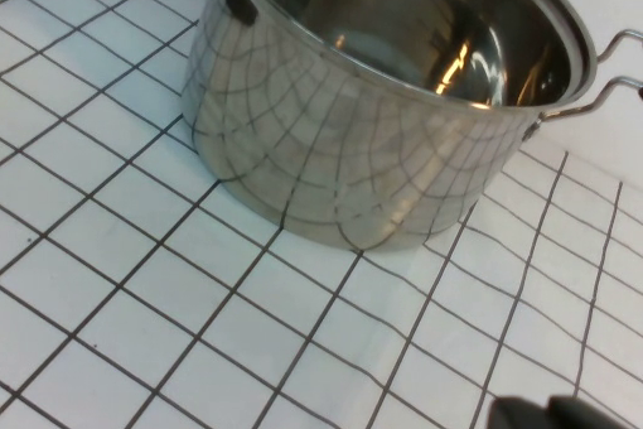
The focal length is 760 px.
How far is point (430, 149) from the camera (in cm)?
39.9
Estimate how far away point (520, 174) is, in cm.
57.8
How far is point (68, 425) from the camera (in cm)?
34.4
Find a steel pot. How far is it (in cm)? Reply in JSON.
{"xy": [366, 117], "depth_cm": 38.3}
